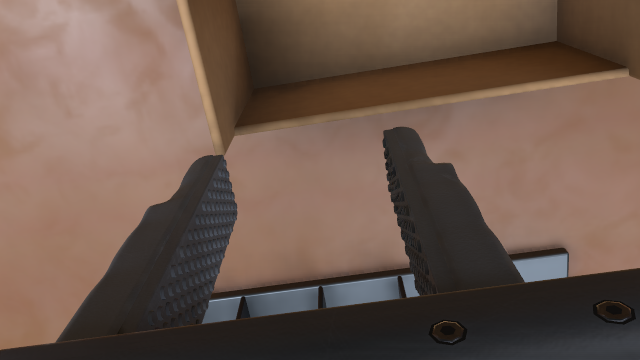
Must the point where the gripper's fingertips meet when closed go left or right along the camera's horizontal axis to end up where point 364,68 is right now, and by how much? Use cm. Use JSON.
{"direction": "right", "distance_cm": 2.8}

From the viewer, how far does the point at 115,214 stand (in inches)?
12.63

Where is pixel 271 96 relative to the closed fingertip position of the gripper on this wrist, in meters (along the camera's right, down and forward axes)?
(-0.020, -0.039, 0.076)

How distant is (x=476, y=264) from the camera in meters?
0.097

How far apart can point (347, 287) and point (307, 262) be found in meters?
0.030

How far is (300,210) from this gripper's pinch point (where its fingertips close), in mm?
135

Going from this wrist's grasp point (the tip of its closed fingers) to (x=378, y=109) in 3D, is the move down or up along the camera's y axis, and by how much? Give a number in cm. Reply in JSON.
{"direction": "up", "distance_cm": 2.7}

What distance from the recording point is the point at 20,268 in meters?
0.337

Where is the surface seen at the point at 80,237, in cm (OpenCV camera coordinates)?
(-15.0, 3.6, 32.7)

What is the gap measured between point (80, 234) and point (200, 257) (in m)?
0.222

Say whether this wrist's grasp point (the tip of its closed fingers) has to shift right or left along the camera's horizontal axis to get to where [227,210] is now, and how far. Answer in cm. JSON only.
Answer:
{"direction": "left", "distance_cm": 2.7}

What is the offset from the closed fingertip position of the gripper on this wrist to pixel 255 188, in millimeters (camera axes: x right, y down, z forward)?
(-34, 8, 128)

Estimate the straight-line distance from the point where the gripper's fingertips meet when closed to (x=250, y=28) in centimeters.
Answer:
12.0

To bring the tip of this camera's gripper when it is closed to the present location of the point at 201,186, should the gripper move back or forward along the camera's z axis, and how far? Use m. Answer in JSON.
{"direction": "back", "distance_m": 0.028}

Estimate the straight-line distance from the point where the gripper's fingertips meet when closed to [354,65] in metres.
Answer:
0.114

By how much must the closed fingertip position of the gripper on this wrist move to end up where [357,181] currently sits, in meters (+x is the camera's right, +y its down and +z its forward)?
(0.027, 0.003, 0.126)

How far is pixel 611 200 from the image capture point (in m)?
0.315

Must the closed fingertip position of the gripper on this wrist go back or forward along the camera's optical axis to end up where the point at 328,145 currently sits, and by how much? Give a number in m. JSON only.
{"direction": "forward", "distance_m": 0.117}

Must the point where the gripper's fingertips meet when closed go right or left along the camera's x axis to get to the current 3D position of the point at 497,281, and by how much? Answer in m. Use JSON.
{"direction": "right", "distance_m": 0.035}

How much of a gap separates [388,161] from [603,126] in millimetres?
195
